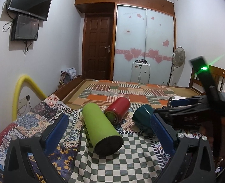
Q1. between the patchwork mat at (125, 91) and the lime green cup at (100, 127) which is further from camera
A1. patchwork mat

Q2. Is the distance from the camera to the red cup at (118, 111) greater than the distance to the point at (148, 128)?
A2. yes

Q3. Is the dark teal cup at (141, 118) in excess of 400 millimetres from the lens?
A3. no

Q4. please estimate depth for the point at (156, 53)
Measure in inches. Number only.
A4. 77.2

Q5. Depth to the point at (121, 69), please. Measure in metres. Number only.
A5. 2.149

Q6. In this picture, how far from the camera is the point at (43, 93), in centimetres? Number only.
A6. 113.7

